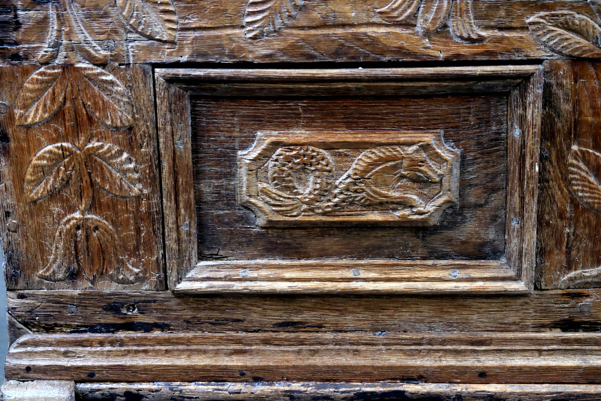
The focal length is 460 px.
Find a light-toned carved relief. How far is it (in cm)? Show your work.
Position in the image: (348, 178)
Edge pixels: (240, 180), (458, 177)
Size in the image = sqrt((458 - 240)^2 + (180 - 177)^2) = 218 px
Real size ≈ 25.7 cm
Distance from the camera = focal length * real size / size in the image = 460 * 25.7 / 218 = 54.2 cm
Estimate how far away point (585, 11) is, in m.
0.498
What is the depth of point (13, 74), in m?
0.517
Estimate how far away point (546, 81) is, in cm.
51.3
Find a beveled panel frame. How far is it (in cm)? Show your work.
Position in the image: (347, 270)
Edge pixels: (164, 183), (536, 183)
Size in the image = 536 - 164 = 372 px
Real size ≈ 43.6 cm
Distance from the camera = focal length * real size / size in the image = 460 * 43.6 / 372 = 53.9 cm
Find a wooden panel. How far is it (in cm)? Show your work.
Position in the image: (348, 150)
Edge pixels: (168, 174), (535, 174)
Size in the image = 535 - 168 = 367 px
Real size ≈ 43.2 cm
Distance from the camera = focal length * real size / size in the image = 460 * 43.2 / 367 = 54.1 cm
